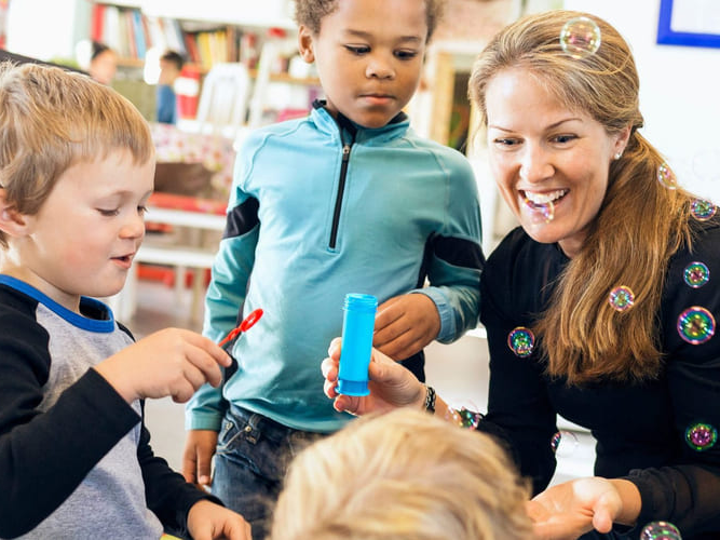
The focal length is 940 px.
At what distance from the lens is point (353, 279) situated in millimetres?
1200

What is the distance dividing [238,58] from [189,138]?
215cm

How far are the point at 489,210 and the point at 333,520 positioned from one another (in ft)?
12.4

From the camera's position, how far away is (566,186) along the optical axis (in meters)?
1.00

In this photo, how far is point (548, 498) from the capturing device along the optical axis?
85 centimetres

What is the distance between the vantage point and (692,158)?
2621 millimetres

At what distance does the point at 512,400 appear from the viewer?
117 centimetres

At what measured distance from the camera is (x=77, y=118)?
2.96 feet

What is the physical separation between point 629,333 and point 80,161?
1.88 feet

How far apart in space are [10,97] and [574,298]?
60cm

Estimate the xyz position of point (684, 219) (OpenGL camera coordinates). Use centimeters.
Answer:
(36, 6, -100)

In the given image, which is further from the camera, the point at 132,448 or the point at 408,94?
the point at 408,94

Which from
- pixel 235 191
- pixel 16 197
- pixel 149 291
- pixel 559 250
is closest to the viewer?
pixel 16 197

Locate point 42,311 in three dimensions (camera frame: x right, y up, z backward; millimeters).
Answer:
(-286, -38, -903)

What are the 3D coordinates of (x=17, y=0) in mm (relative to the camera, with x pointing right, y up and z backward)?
(-2215, 1764, -6499)

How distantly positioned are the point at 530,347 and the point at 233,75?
4.06m

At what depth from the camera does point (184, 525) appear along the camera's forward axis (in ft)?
3.24

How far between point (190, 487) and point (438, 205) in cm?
47

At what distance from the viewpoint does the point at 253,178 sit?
128cm

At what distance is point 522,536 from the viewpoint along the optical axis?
0.57 metres

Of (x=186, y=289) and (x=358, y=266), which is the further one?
(x=186, y=289)

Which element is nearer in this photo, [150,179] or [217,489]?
[150,179]

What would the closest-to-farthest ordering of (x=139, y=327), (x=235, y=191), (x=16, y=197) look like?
1. (x=16, y=197)
2. (x=235, y=191)
3. (x=139, y=327)
